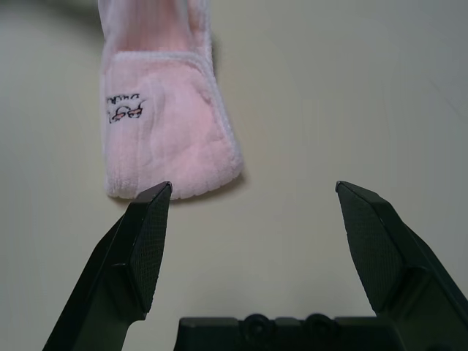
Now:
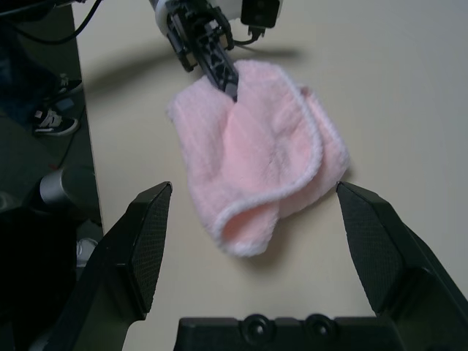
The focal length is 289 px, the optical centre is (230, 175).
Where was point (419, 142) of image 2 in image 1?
[320, 162]
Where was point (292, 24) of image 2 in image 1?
[234, 18]
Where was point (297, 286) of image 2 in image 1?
[177, 283]
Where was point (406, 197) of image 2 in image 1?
[299, 211]
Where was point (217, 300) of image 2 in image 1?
hidden
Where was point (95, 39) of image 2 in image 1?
out of view
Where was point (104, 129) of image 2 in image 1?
out of view
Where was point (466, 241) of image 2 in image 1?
[338, 259]
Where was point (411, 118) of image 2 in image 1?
[319, 138]
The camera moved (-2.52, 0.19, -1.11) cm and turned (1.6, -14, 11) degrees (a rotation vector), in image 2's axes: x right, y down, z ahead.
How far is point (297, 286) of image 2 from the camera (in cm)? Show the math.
In image 1: (177, 283)
Lens distortion: small
With the camera's turn undone = (177, 283) rotated by (-1.6, 14, -11) degrees = (270, 293)
Shift in x = 270 - 297 = -27 px
Pixels from centre = 270 - 230 = 40 px
Depth = (focal length * move right - pixels from centre * move ahead) / shift = (289 * (-2.52) - 40 * (-1.11)) / (-27) = (-728.28 - (-44.4)) / (-27) = -683.88 / (-27) = 25.3 cm
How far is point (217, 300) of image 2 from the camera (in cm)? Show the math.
In image 1: hidden, so can't triangulate
Estimated depth ~ 26.6 cm
